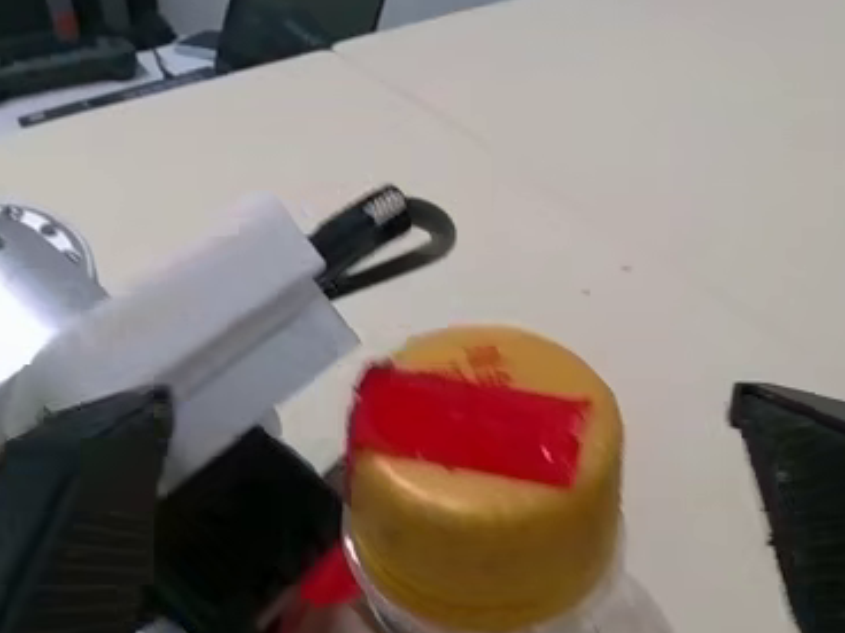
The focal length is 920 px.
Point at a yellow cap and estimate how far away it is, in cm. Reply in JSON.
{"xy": [474, 551], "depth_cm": 9.1}
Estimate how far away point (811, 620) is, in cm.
8.7
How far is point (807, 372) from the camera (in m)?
0.334
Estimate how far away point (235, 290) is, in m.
0.134
